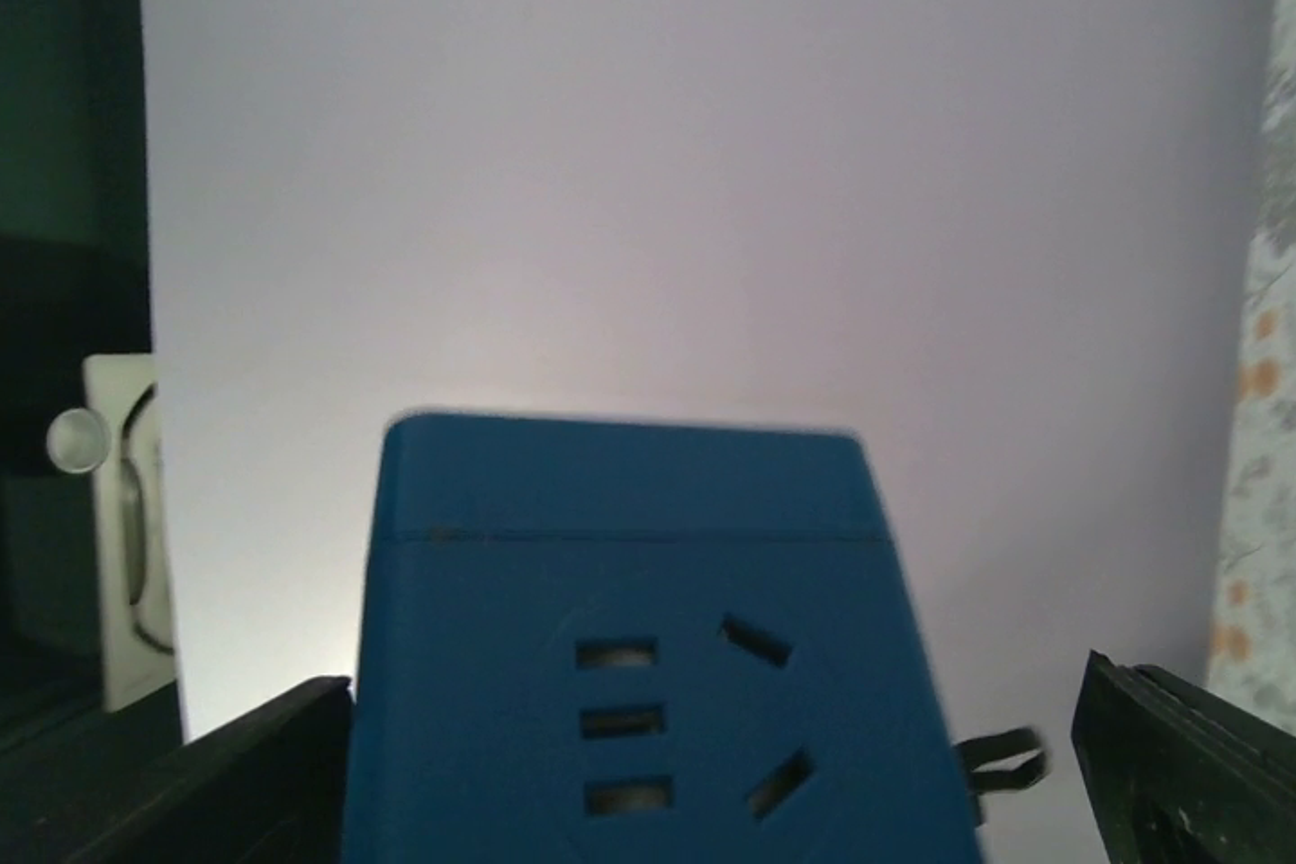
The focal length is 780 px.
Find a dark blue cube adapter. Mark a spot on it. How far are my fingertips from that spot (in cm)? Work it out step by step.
Where the fingertips would meet: pixel (738, 713), depth ≈ 9.5 cm
Dark blue cube adapter: pixel (648, 697), depth ≈ 7.8 cm
Forward = object depth − fingertip depth = 7.8 − 9.5 = -1.7 cm
Right of the fingertips ≈ -0.9 cm
Down from the fingertips ≈ -0.8 cm
Total distance = √(forward² + right² + down²) = √((-1.7)² + (-0.9)² + (-0.8)²) = 2.1 cm
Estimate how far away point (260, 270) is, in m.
0.698
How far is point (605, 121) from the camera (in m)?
0.661
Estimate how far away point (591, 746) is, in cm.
7.3
